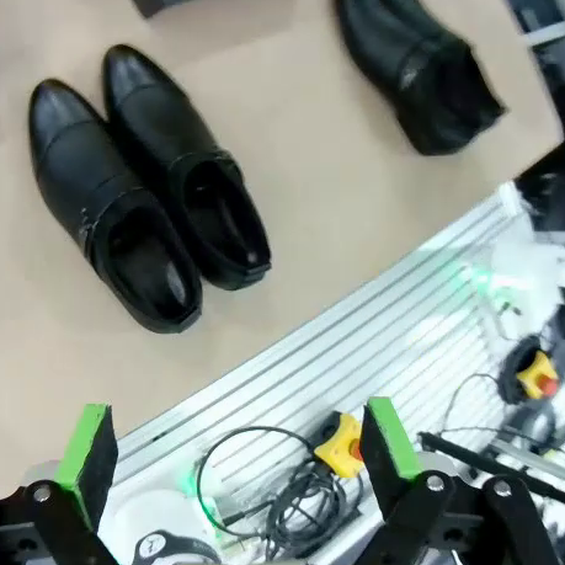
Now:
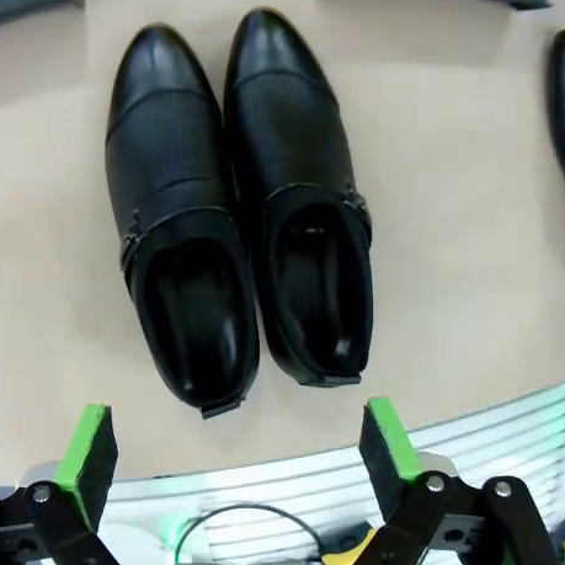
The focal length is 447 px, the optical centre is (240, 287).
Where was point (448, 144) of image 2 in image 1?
[275, 95]
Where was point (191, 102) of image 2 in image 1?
[90, 128]
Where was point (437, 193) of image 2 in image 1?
[279, 132]
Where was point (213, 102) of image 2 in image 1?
[103, 123]
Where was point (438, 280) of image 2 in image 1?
[302, 191]
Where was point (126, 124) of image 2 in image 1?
[49, 160]
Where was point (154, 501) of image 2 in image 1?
[162, 460]
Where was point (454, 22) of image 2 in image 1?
[254, 5]
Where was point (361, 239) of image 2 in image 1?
[236, 178]
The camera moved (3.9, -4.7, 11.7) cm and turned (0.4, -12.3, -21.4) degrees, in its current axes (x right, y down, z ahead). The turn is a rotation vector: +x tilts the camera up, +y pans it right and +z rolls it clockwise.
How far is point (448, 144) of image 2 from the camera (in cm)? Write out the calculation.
Match in image 1: (275, 95)
Lens distortion: too large to triangulate
Depth ≈ 34.2 cm
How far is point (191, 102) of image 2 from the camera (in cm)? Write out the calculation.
Match in image 1: (90, 128)
Lens distortion: too large to triangulate
Depth ≈ 27.4 cm
